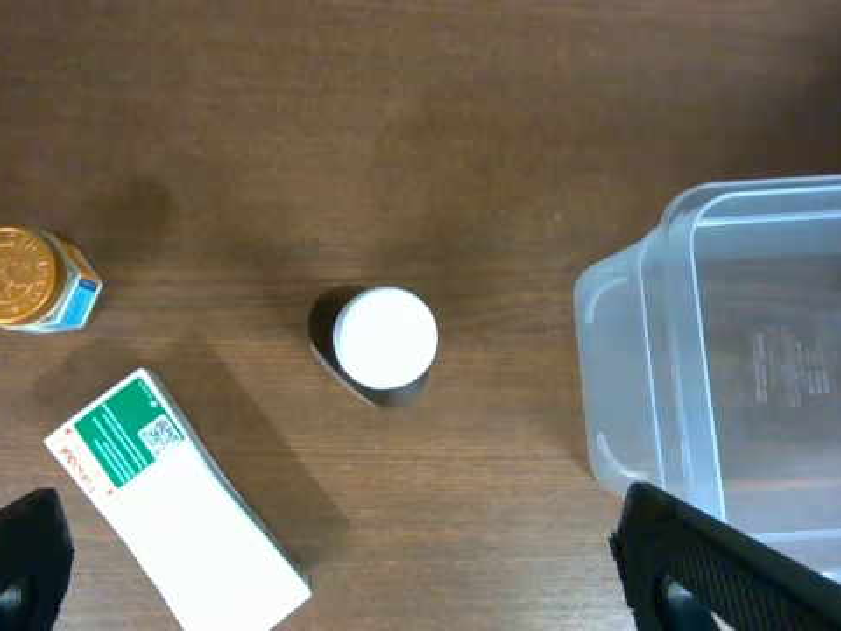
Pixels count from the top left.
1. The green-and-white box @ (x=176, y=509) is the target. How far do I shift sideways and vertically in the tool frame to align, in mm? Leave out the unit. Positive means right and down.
[-71, 103]
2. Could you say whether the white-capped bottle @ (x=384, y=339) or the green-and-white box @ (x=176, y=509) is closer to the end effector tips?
white-capped bottle
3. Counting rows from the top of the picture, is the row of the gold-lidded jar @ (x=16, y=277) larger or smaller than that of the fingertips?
smaller
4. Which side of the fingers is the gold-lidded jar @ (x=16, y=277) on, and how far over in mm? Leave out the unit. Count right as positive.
-129
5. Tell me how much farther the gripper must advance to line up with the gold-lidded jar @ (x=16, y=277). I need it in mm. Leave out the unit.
134
